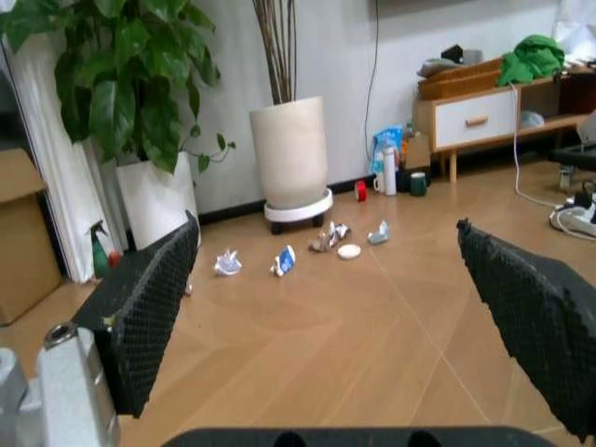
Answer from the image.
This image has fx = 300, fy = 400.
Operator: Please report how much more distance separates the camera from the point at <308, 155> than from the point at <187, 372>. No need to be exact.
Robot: 0.7 meters
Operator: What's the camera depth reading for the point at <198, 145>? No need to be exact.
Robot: 2.0 meters
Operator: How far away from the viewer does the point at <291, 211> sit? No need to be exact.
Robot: 1.6 meters
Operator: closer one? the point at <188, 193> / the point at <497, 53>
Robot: The point at <188, 193>
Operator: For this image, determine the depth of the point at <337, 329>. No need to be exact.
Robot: 0.9 meters
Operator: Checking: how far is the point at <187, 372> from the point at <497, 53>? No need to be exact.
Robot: 2.3 meters
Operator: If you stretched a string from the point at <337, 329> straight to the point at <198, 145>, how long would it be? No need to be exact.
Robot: 1.5 meters
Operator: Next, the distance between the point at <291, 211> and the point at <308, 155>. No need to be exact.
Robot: 0.2 meters
